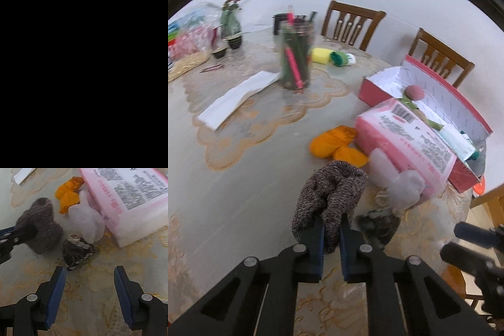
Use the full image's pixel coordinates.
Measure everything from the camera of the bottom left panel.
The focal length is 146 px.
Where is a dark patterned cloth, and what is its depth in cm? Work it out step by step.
Location: (78, 251)
Edge pixels: (67, 237), (84, 261)
Size in pixels = √((84 − 67)² + (261 − 237)²) = 29 px
Actual size ≈ 4.0 cm
Depth = focal length × actual size ÷ size in pixels = 146 × 4.0 ÷ 29 = 20.1 cm
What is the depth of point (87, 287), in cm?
19.1
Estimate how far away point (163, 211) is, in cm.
15.2
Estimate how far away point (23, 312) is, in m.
0.060
